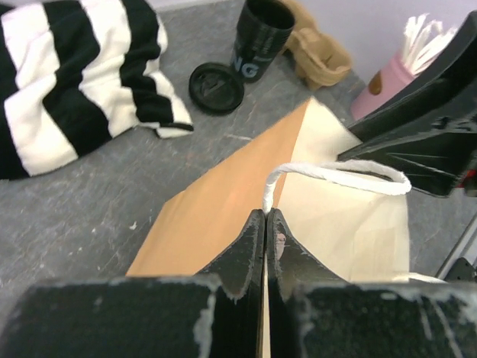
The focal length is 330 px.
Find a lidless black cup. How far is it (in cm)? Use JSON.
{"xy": [271, 11], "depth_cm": 56.9}
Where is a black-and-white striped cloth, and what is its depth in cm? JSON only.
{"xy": [55, 82], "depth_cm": 40.9}
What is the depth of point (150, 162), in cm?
48.0
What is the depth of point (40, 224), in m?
0.39
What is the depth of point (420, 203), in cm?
64.8
